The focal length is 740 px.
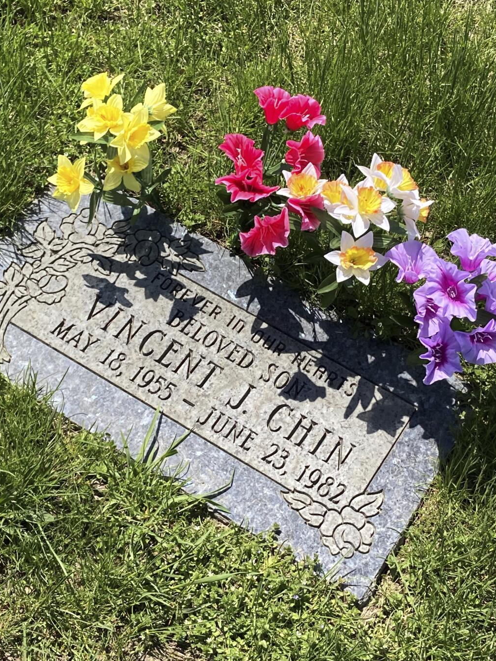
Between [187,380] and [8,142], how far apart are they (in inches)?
45.2

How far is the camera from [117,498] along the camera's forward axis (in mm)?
2098

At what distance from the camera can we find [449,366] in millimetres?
2046

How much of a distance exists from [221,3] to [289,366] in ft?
5.57

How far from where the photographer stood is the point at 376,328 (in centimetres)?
237

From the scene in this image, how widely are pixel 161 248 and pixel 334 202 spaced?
2.12 ft

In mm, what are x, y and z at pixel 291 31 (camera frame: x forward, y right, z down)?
(3077, 182, -1243)

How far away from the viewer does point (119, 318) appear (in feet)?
7.72

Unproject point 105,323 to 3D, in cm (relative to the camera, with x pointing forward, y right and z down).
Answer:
(234, -46, -2)

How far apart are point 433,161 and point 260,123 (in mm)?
647

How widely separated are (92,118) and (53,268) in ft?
1.68

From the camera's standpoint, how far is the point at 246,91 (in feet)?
9.03

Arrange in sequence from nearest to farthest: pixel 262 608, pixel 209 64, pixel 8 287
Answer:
pixel 262 608, pixel 8 287, pixel 209 64

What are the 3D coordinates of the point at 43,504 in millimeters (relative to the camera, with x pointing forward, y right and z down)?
(2070, -582, 496)

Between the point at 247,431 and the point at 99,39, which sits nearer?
the point at 247,431

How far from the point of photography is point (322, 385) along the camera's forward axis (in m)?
2.26

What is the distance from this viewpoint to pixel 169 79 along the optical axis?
2.86m

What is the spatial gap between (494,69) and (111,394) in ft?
6.26

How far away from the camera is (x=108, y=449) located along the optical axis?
214 centimetres

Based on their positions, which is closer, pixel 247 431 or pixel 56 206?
pixel 247 431

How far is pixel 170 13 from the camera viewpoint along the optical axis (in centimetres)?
311

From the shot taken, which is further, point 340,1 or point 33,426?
point 340,1

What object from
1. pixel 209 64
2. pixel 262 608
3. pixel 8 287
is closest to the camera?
pixel 262 608
